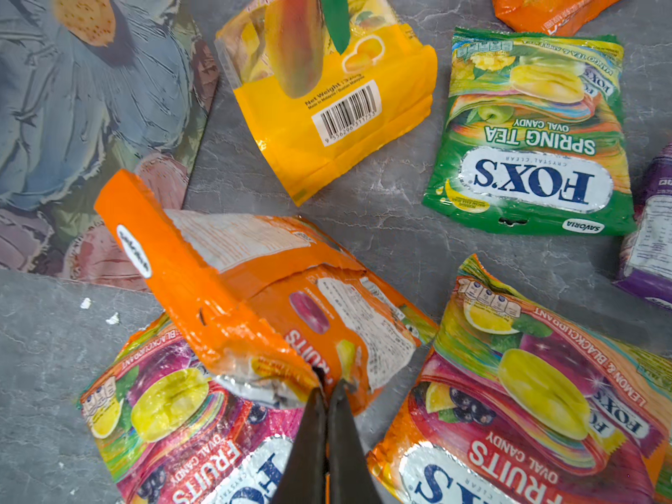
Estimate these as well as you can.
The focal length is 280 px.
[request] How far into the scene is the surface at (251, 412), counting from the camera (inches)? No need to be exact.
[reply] approx. 7 inches
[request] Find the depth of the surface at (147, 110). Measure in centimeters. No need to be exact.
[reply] approx. 20 centimeters
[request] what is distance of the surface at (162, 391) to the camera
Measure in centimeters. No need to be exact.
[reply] approx. 18 centimeters
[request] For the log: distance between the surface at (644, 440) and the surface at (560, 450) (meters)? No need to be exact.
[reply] approx. 0.04 meters
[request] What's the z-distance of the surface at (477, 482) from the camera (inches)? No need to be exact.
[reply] approx. 6 inches
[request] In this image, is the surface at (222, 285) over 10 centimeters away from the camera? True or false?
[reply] false
